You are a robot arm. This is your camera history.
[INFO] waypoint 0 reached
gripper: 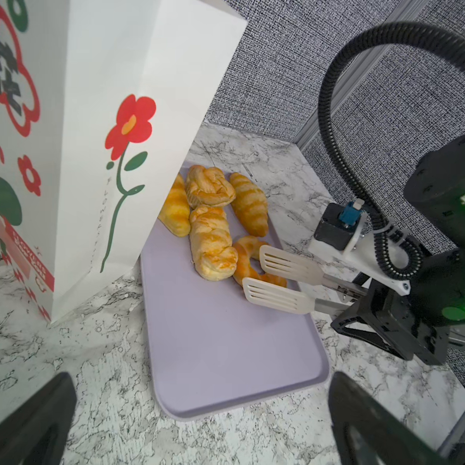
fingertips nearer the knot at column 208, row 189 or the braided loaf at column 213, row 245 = the braided loaf
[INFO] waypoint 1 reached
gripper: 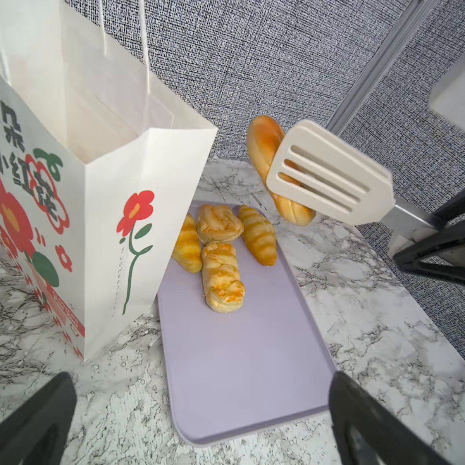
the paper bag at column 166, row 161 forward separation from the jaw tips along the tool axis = 125 millimetres
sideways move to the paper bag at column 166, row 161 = 21 millimetres left
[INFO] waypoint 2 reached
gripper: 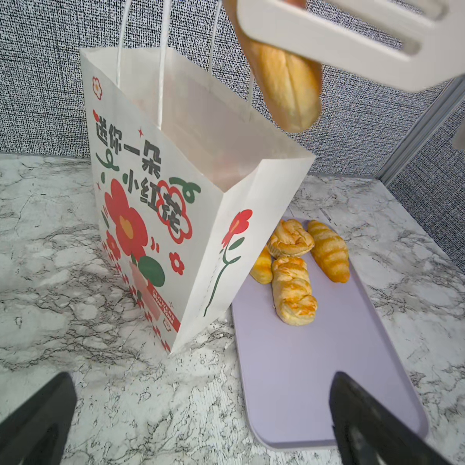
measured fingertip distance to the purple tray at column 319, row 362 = 366 millimetres
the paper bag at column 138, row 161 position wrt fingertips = 51 millimetres left, then 42 millimetres up, then 173 millimetres forward
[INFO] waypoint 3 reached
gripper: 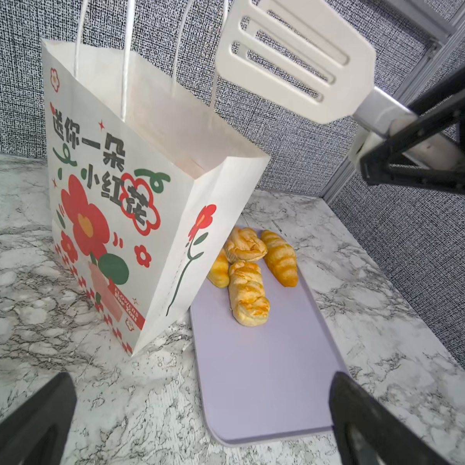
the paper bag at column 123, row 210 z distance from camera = 236 millimetres
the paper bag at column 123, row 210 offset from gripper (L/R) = 66 millimetres left
